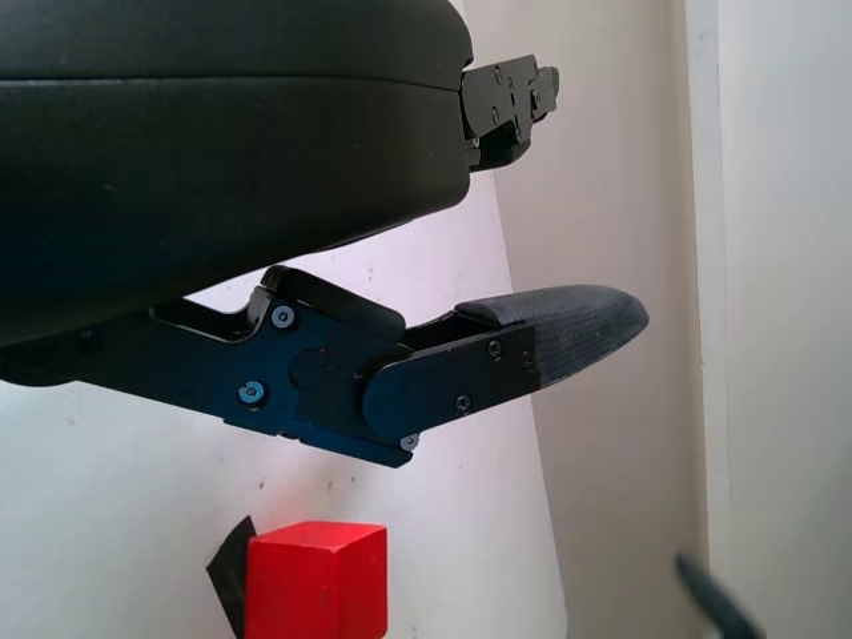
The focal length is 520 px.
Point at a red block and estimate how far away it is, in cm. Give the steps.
Pixel: (317, 573)
Endpoints: (246, 580), (386, 580)
Span in pixels = 386 − 246 = 140 px
Real span ≈ 4.6 cm
Depth = focal length × real span ÷ span in pixels = 520 × 4.6 ÷ 140 = 17.1 cm
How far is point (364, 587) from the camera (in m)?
0.170
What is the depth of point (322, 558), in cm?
16.1
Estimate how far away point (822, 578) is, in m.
0.421
